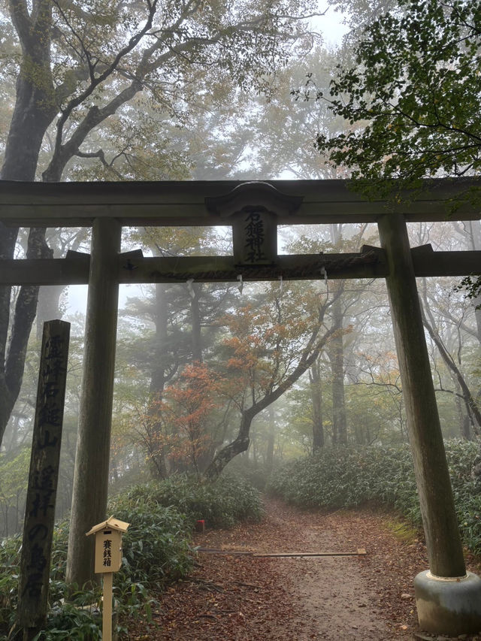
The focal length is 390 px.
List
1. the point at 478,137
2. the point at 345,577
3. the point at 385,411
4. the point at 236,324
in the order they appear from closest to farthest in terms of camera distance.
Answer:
the point at 478,137
the point at 345,577
the point at 236,324
the point at 385,411

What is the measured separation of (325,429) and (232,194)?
1534 cm

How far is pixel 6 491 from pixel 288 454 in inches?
601

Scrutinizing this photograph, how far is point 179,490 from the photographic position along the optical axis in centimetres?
923

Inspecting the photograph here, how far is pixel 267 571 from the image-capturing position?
242 inches

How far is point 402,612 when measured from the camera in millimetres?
4492

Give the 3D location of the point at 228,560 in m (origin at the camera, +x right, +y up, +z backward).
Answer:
(-0.19, -3.97, -6.55)

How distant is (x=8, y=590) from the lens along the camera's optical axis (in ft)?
12.3

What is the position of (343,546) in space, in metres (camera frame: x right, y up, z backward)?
(1.99, -4.38, -7.65)

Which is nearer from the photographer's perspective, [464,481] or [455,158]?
[455,158]

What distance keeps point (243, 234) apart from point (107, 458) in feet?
10.3

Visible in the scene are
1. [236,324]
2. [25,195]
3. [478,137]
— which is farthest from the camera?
[236,324]

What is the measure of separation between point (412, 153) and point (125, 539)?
574 cm

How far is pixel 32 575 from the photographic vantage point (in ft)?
10.6

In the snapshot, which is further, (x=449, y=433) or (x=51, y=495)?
(x=449, y=433)

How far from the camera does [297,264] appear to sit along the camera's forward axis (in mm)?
5059

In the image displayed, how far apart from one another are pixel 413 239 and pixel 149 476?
689 inches

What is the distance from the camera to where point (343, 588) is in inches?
217

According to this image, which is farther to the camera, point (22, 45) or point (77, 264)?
point (22, 45)

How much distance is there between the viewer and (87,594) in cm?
375

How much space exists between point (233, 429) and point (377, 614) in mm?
14448

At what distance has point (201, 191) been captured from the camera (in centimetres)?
519

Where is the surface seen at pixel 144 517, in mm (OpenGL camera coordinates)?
(-1511, -3106, -6230)
